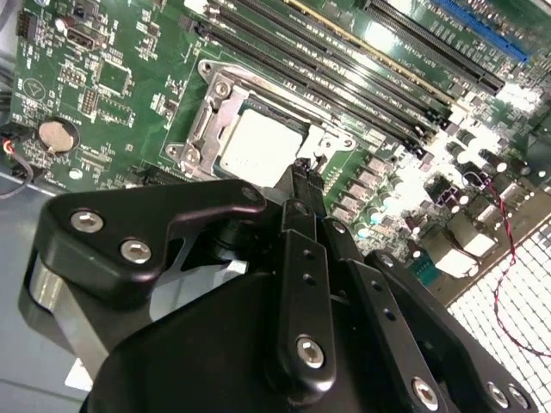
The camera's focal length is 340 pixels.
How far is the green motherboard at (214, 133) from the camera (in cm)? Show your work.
True span ≈ 31.0 cm
Opposite edges: (34, 133), (535, 133)
Span in pixels = 535 - 34 = 501 px
Distance from the camera = focal length × true span / span in pixels = 340 × 31.0 / 501 = 21.0 cm
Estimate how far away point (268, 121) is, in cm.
19.7
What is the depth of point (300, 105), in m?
0.198
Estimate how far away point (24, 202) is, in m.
0.211
